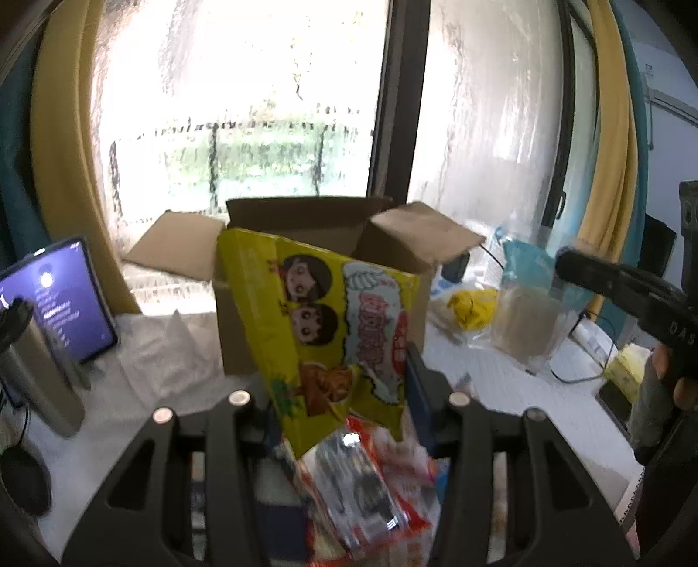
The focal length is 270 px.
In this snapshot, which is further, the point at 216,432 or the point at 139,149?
the point at 139,149

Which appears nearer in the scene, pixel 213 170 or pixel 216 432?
pixel 216 432

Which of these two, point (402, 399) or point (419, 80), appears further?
point (419, 80)

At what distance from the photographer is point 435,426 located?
0.226ft

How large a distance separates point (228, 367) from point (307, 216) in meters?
0.28

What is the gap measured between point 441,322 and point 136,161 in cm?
63.5

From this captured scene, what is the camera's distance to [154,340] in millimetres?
317

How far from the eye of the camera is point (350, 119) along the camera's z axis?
465 mm

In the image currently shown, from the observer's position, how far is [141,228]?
0.41 m

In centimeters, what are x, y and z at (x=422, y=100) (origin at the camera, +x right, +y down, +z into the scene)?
(16.1, -39.0, 45.9)

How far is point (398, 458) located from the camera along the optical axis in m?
0.18

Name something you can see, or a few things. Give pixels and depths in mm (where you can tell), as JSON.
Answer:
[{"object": "tablet", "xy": [61, 301]}, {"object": "yellow snack bag", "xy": [332, 332], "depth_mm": 103}, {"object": "open cardboard box", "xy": [306, 227], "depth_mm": 489}, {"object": "white tabletop", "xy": [502, 375], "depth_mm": 347}]

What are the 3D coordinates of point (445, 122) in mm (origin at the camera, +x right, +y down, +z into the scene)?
(226, -367, 506)

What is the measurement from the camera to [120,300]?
326 mm

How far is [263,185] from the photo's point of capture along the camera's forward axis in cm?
47.2

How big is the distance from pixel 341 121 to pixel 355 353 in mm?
495

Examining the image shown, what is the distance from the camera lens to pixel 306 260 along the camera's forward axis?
0.10 metres

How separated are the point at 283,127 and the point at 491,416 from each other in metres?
0.51
